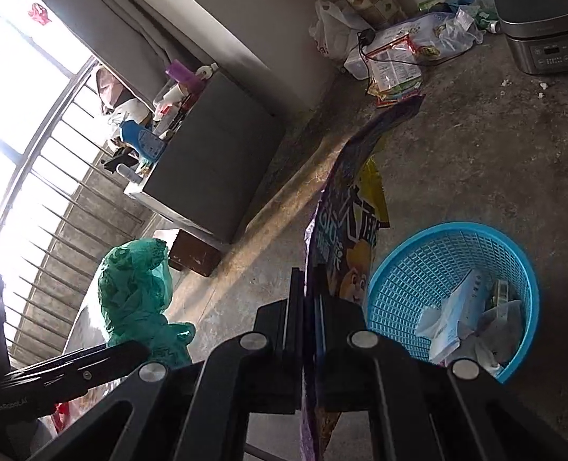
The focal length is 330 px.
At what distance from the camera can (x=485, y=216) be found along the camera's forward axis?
576 mm

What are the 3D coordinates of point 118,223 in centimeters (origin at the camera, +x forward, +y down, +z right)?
(228.5, -2.8, -127.3)

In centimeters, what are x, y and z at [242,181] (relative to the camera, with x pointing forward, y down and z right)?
(125.6, -18.8, -16.4)

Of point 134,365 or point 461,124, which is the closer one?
point 134,365

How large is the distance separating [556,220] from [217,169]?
1.073 metres

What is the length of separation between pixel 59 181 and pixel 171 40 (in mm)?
1446

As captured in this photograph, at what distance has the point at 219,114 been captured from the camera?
1172 millimetres

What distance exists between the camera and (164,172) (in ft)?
3.468

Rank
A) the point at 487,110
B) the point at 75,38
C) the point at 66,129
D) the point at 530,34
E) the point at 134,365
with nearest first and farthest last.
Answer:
the point at 134,365, the point at 530,34, the point at 487,110, the point at 75,38, the point at 66,129

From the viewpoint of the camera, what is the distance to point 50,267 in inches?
79.52

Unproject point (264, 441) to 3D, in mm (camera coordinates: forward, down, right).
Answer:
(712, 544, -58)

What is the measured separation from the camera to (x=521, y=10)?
46.0cm

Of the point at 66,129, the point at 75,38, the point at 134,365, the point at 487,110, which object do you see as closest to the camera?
the point at 134,365

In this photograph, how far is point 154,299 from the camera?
0.599ft

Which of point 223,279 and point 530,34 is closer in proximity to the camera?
point 530,34

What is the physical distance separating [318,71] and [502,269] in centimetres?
113.2

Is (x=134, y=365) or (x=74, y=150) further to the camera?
(x=74, y=150)

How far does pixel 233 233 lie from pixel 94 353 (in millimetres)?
1105

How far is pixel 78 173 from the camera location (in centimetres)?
202.3

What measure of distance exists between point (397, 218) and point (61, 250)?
7.765 feet

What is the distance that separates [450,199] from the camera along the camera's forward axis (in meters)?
0.659

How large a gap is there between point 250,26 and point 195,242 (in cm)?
86.2

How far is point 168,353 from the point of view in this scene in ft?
0.573
